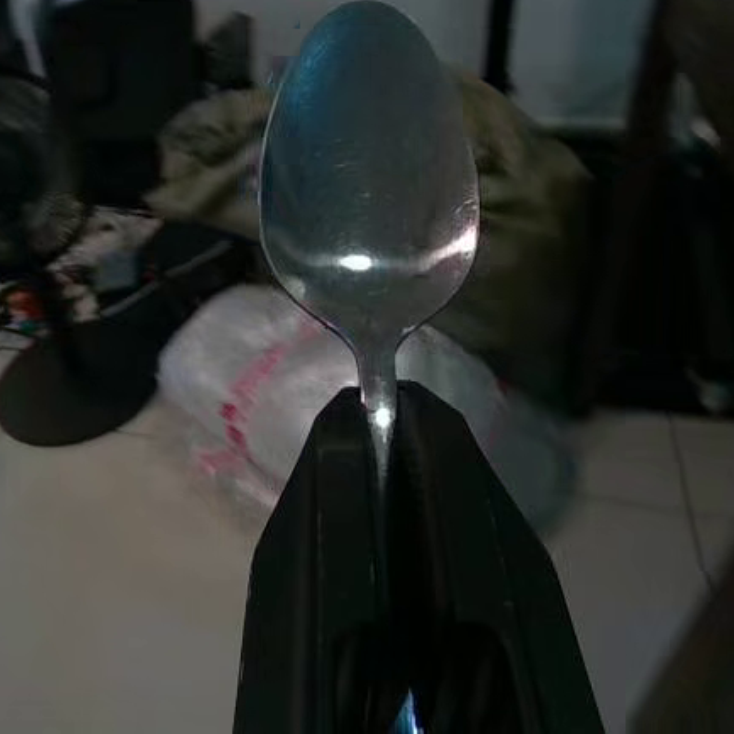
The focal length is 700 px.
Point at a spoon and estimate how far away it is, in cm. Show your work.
Location: (370, 204)
Endpoints: (265, 250), (475, 250)
Size in the image = 475 - 265 = 210 px
Actual size ≈ 3.7 cm
Distance from the camera = focal length · actual size / size in the image = 700 · 3.7 / 210 = 12.3 cm
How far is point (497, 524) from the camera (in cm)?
7.5
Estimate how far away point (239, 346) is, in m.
0.916
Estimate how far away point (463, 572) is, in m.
0.069
